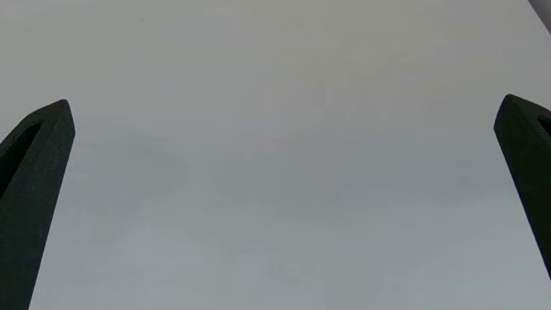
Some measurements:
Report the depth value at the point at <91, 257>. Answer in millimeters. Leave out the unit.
312
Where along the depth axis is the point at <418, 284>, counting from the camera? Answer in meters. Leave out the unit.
0.317
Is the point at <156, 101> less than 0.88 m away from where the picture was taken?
yep
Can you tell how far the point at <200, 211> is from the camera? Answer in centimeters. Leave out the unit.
34.2
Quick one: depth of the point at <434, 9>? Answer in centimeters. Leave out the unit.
54.0
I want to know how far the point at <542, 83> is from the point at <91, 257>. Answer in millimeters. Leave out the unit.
376
